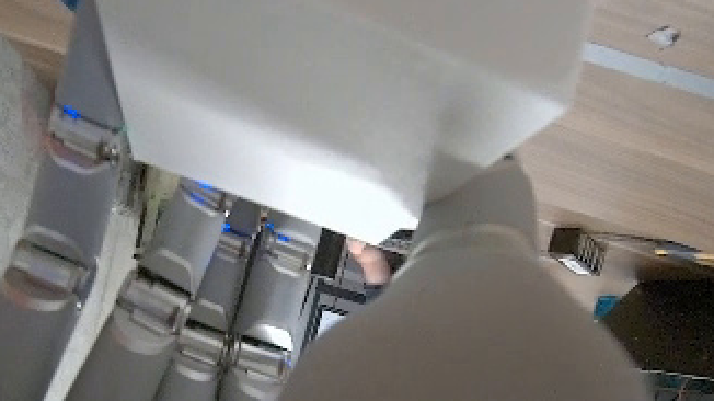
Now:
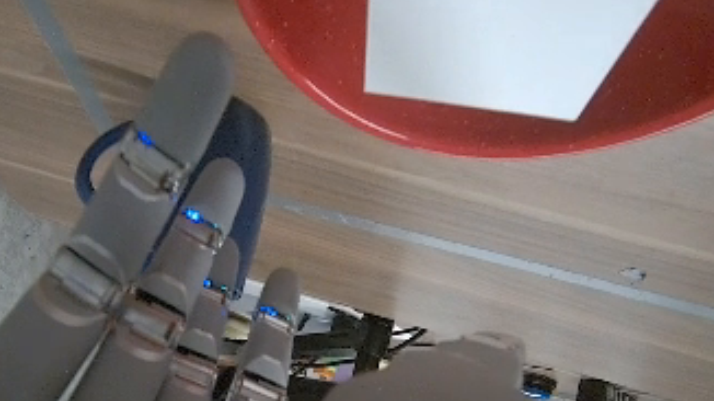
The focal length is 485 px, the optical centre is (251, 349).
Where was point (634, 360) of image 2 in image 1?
[619, 178]
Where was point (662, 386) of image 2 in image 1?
[639, 214]
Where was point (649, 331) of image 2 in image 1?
[654, 135]
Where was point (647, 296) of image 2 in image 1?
[668, 75]
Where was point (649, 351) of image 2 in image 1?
[641, 164]
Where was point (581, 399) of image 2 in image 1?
[552, 249]
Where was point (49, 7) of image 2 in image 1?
out of view
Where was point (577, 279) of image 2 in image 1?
[594, 55]
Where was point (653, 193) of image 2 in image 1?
out of view
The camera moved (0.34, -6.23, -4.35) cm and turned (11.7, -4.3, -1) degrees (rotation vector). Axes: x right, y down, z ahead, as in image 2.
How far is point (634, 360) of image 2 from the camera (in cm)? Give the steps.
In image 1: (619, 178)
Lens distortion: small, but non-square pixels can throw off triangulation
Estimated depth ≈ 53.1 cm
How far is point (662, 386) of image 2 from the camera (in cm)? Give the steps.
In image 1: (639, 214)
Lens distortion: small, but non-square pixels can throw off triangulation
Estimated depth ≈ 58.7 cm
